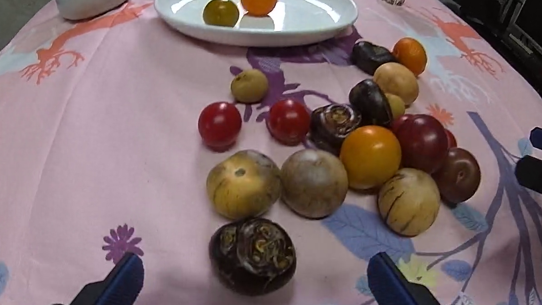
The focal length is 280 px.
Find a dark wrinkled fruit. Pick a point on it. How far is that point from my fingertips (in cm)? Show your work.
Where the fingertips would meet: pixel (253, 247), depth: about 13.1 cm
Dark wrinkled fruit: pixel (253, 261), depth: about 12.5 cm
Ahead = object depth - fingertip depth = 12.5 - 13.1 = -0.6 cm
Right of the fingertips: about 0.0 cm
Down from the fingertips: about 0.5 cm
Straight-line distance = sqrt(ahead^2 + right^2 + down^2) = sqrt((-0.6)^2 + 0.0^2 + 0.5^2) = 0.8 cm
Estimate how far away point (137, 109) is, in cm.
21.0
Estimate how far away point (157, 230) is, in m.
0.154
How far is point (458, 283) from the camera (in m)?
0.136
